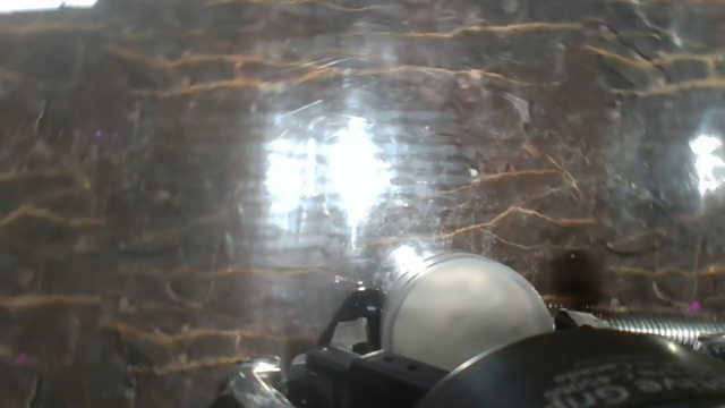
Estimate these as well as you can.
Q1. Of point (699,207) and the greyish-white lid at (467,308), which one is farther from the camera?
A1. point (699,207)

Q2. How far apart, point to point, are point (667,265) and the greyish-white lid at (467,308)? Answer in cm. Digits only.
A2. 14.2

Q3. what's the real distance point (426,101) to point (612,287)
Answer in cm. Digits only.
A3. 14.1

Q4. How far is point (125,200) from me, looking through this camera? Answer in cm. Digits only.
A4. 27.1

